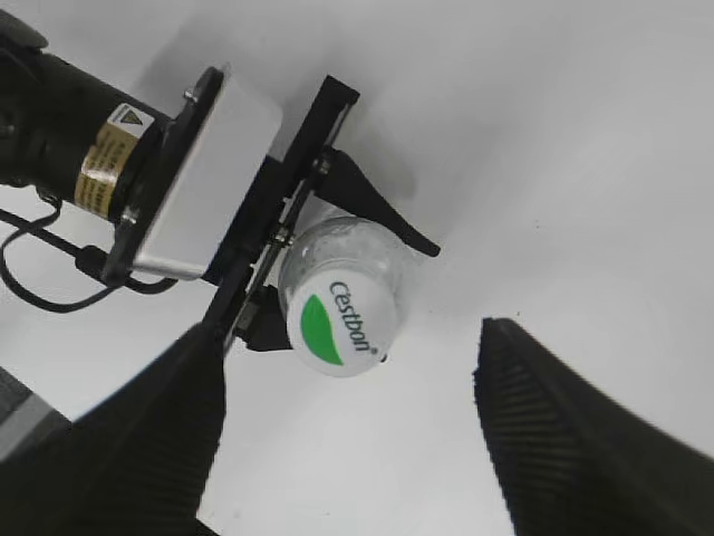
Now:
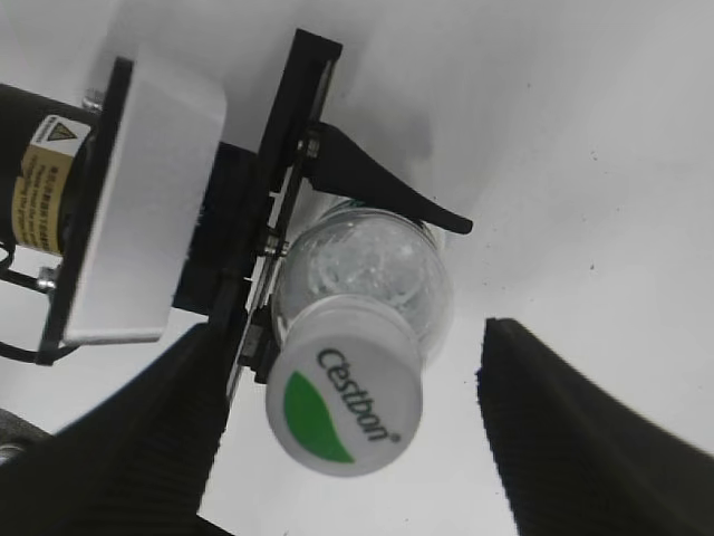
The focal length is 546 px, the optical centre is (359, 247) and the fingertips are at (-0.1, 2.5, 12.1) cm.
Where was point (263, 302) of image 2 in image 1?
[261, 286]
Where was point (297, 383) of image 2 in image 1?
[312, 303]
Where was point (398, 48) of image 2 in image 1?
[401, 106]
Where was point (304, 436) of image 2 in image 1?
[311, 342]
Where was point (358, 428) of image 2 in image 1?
[350, 340]
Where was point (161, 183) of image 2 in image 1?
[229, 161]
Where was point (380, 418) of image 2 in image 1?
[365, 335]
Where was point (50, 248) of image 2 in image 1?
[101, 209]
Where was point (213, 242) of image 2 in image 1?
[240, 222]
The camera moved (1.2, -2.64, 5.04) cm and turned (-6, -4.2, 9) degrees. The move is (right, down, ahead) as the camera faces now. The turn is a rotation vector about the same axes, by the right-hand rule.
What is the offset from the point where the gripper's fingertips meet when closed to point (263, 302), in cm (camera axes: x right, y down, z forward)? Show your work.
Match in image 1: (261, 286)
Lens distortion: small
Without the rotation = (261, 286) rotated by (6, 4.2, -9) degrees = (305, 240)
Shift in y = 240 - 302 = -62 px
Pixels from centre = 240 - 247 = -7 px
Depth = (focal length · move down - pixels from centre · move ahead) / shift = (546 · (-2.64) - (-7) · 5.04) / (-62) = (-1441.44 - (-35.28)) / (-62) = -1406.16 / (-62) = 22.7 cm
Right of the camera = (x - centre x) · depth / focal length = (263 - 359) · 22.7 / 546 = -4.0 cm
Down from the camera = (y - centre y) · depth / focal length = (302 - 247) · 22.7 / 546 = 2.3 cm
Offset = (right, down, depth) - fingertips = (-4.0, 2.3, 22.7) - (-0.1, 2.5, 12.1) = (-3.9, -0.2, 10.6) cm
Between the fingers? no
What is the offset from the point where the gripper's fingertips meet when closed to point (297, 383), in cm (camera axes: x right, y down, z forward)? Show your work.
Match in image 1: (312, 303)
Lens distortion: small
Without the rotation = (312, 303) rotated by (6, 4.2, -9) degrees = (357, 249)
Shift in y = 249 - 383 = -134 px
Pixels from centre = 249 - 247 = 2 px
Depth = (focal length · move down - pixels from centre · move ahead) / shift = (546 · (-2.64) - 2 · 5.04) / (-134) = (-1441.44 - 10.08) / (-134) = -1451.52 / (-134) = 10.8 cm
Right of the camera = (x - centre x) · depth / focal length = (297 - 359) · 10.8 / 546 = -1.2 cm
Down from the camera = (y - centre y) · depth / focal length = (383 - 247) · 10.8 / 546 = 2.7 cm
Offset = (right, down, depth) - fingertips = (-1.2, 2.7, 10.8) - (-0.1, 2.5, 12.1) = (-1.1, 0.2, -1.3) cm
Between the fingers? yes
